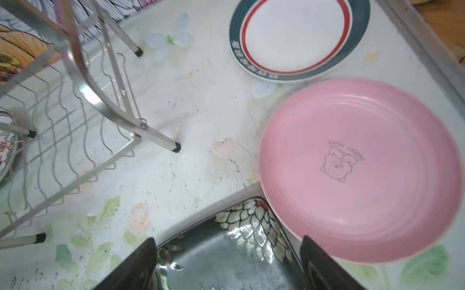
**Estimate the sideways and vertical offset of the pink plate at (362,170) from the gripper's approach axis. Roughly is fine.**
Shift 0.17 meters to the right and 0.02 meters down.

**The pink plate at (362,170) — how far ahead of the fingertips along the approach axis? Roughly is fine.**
The pink plate at (362,170) is 0.11 meters ahead.

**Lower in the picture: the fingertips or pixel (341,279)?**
Pixel (341,279) is lower in the picture.

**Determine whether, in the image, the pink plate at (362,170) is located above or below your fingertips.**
The pink plate at (362,170) appears above the fingertips in the image.

